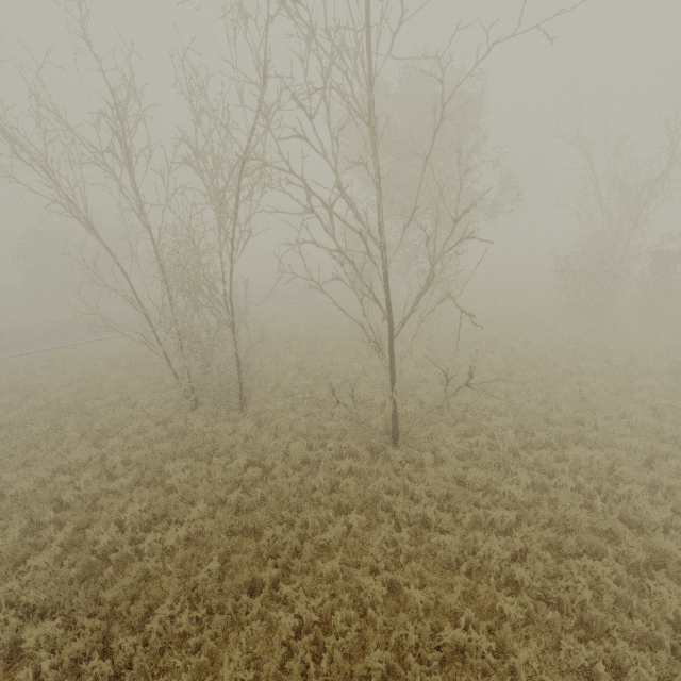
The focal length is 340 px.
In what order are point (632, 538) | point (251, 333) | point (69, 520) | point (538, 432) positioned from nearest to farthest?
point (632, 538) → point (69, 520) → point (538, 432) → point (251, 333)

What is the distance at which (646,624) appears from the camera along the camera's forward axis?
5773 mm

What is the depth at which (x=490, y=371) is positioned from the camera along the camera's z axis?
43.2ft

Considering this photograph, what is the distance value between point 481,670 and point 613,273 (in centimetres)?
2014

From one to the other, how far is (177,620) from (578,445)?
34.7ft

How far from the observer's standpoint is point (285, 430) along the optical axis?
446 inches

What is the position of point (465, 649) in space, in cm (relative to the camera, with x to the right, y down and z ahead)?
(207, 512, 564)

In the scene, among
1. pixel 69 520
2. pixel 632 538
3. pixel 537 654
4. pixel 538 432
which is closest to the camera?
pixel 537 654

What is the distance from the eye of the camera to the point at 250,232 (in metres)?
9.80

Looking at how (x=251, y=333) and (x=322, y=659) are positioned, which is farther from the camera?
(x=251, y=333)

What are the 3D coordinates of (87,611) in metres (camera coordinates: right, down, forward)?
(-4.77, 5.11, 6.43)

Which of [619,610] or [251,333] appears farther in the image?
[251,333]

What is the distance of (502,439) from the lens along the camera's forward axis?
411 inches

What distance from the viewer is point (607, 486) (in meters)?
8.29

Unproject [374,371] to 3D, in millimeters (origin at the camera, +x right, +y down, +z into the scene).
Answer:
(1427, 1336, 14492)

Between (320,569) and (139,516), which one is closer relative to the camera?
(320,569)

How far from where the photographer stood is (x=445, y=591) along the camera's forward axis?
6582 mm

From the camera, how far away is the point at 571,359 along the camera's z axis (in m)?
15.0

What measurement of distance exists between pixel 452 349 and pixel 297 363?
742 cm

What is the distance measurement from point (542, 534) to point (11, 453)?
51.0 feet
